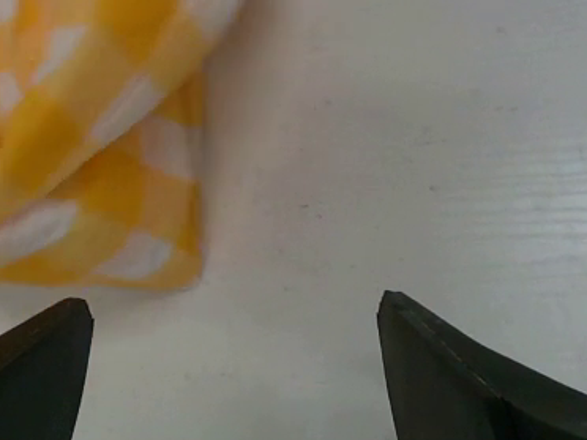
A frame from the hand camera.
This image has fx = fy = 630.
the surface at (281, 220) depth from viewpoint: 25 centimeters
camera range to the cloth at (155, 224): 23 centimeters
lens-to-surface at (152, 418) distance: 25 centimeters
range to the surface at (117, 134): 20 centimeters
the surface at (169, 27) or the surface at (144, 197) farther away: the surface at (144, 197)
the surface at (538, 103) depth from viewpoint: 22 centimeters
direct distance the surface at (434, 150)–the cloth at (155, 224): 11 centimeters
